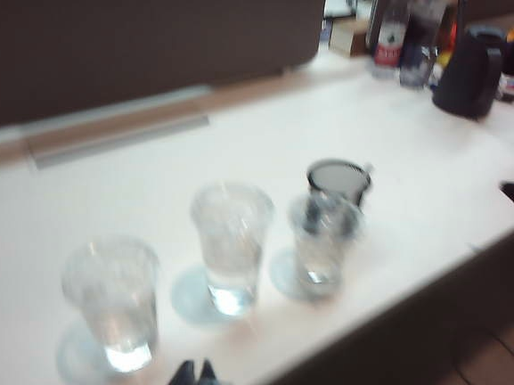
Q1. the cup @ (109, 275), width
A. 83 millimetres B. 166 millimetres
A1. A

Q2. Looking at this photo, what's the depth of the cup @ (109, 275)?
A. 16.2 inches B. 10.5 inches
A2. A

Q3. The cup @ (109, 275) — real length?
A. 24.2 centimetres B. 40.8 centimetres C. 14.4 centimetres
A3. C

